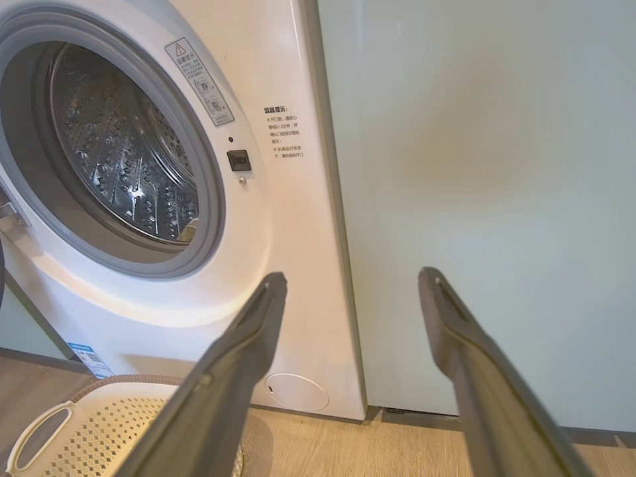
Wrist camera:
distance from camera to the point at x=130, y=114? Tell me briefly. About 43.8 cm.
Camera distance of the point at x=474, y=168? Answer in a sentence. It's roughly 27.1 cm from the lens.
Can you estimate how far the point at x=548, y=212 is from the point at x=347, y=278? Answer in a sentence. I get 22.0 cm.
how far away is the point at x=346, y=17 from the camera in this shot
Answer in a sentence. That's 23.9 cm.
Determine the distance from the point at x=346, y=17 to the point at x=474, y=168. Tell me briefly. Close to 15.9 cm.
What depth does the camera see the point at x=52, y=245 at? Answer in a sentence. I'd say 53.2 cm.
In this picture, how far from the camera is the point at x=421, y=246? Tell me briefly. 32.8 cm from the camera.
